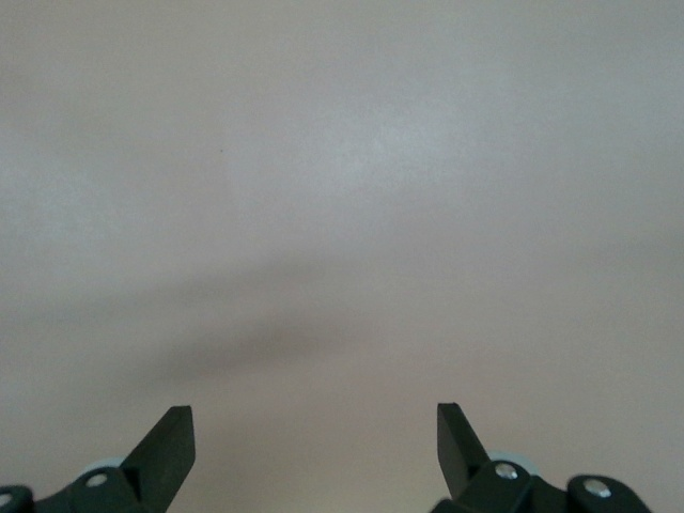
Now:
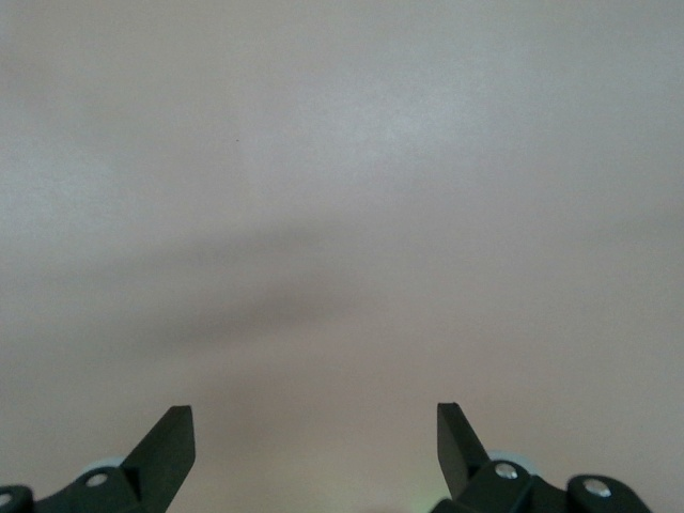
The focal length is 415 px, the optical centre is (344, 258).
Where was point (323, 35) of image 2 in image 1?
[308, 47]
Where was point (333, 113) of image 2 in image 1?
[319, 124]
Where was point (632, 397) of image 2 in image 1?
[635, 416]
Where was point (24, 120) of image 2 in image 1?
[0, 131]
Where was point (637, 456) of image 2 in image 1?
[644, 481]
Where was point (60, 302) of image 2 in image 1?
[32, 321]
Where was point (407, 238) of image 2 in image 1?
[397, 251]
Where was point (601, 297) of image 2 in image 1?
[597, 310]
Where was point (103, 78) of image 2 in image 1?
[84, 89]
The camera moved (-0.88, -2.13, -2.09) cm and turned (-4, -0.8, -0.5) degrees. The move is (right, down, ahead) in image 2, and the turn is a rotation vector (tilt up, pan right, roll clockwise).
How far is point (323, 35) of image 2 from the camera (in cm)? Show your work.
Match in image 1: (308, 47)
Lens distortion: small
With the camera's turn undone = (308, 47) rotated by (4, 0.8, 0.5) degrees = (315, 9)
Disparity in y = 9 - 35 = -26 px
Pixels from centre = 9 - 258 = -249 px
Depth = (focal length * move down - pixels from centre * move ahead) / disparity = (415 * (-2.13) - (-249) * (-2.09)) / (-26) = (-883.95 - 520.41) / (-26) = -1404.36 / (-26) = 54.0 cm
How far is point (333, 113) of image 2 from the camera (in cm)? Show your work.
Match in image 1: (319, 124)
Lens distortion: small
With the camera's turn undone = (319, 124) rotated by (4, 0.8, 0.5) degrees = (326, 91)
Disparity in y = 91 - 113 = -22 px
Pixels from centre = 91 - 258 = -167 px
Depth = (focal length * move down - pixels from centre * move ahead) / disparity = (415 * (-2.13) - (-167) * (-2.09)) / (-22) = (-883.95 - 349.03) / (-22) = -1232.98 / (-22) = 56.0 cm
